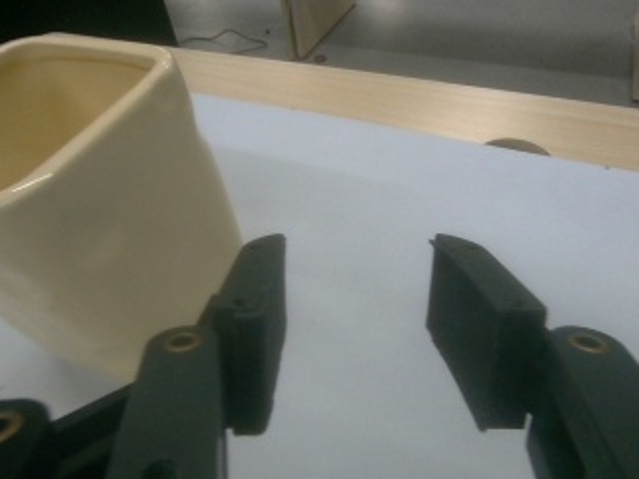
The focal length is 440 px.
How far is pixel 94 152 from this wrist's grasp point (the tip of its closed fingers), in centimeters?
7.5

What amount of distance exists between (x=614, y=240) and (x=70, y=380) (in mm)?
264

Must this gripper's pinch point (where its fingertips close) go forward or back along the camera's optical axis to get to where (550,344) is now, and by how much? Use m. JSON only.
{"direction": "back", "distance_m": 0.045}

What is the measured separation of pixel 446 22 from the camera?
1.840 metres

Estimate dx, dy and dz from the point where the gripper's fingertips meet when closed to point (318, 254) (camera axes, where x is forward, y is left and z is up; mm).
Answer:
(113, 9, -1)

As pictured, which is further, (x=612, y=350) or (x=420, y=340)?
(x=420, y=340)

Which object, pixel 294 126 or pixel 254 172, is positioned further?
pixel 294 126

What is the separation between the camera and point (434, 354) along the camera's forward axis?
0.600 ft

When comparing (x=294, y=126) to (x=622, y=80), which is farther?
(x=622, y=80)

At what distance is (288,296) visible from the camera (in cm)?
21.0

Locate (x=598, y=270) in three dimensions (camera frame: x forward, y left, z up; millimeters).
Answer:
(201, -130, -14)

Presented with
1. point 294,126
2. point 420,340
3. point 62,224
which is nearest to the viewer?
point 62,224

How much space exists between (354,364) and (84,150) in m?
0.129

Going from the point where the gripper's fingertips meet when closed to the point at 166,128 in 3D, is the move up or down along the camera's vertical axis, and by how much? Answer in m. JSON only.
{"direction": "up", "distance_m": 0.042}

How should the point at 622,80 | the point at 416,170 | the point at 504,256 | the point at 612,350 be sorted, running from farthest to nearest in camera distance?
1. the point at 622,80
2. the point at 416,170
3. the point at 504,256
4. the point at 612,350

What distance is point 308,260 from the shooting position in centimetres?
22.3

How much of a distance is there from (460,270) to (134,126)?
0.099m

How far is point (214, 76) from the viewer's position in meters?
0.399

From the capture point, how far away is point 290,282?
0.215 m

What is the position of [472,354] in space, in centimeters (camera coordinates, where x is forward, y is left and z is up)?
(8.0, -2.8, -2.1)

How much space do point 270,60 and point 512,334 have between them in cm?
39.3

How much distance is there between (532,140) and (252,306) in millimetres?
286

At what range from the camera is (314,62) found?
5.626 feet

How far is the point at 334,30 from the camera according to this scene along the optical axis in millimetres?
1882

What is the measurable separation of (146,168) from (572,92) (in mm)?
1656

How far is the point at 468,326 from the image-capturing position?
0.082 metres

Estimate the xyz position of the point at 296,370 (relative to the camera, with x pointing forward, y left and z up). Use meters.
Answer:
(0.185, 0.010, -0.056)
